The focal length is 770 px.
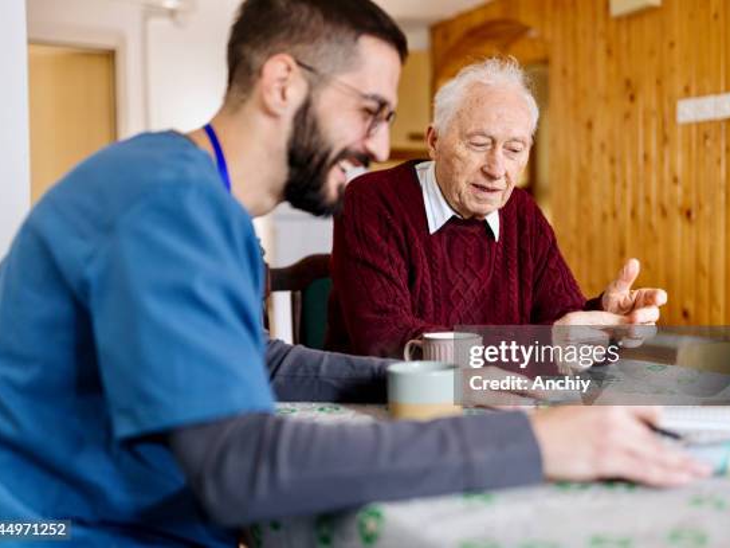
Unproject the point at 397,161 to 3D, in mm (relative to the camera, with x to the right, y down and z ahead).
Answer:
(247, -840, 5766)

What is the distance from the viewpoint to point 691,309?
3.80 m

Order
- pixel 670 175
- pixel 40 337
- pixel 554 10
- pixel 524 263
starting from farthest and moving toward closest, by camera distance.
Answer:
pixel 554 10 → pixel 670 175 → pixel 524 263 → pixel 40 337

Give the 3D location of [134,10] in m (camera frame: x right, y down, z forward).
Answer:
(-1.40, -1.60, 4.71)

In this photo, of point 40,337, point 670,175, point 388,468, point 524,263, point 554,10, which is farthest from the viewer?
point 554,10

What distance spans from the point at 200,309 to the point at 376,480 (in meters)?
0.20

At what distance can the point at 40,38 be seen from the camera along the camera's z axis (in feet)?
14.4

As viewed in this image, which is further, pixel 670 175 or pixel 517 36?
pixel 517 36

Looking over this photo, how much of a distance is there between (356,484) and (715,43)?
3.67 metres

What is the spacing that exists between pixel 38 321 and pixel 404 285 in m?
0.97

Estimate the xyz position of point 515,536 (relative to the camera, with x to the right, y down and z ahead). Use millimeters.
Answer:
(117, 203, 593)

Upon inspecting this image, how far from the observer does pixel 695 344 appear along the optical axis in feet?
4.59

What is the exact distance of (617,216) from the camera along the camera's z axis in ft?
13.9

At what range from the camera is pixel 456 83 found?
174cm

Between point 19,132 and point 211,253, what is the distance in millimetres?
1269

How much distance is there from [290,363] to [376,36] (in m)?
0.50

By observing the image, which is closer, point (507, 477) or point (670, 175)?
point (507, 477)

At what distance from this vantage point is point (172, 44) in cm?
485

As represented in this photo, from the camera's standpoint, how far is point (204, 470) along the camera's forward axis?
63 centimetres

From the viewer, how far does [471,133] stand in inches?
66.7

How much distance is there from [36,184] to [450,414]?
4.42 m

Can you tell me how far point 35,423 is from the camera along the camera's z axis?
2.63ft

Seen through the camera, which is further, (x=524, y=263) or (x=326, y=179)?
(x=524, y=263)
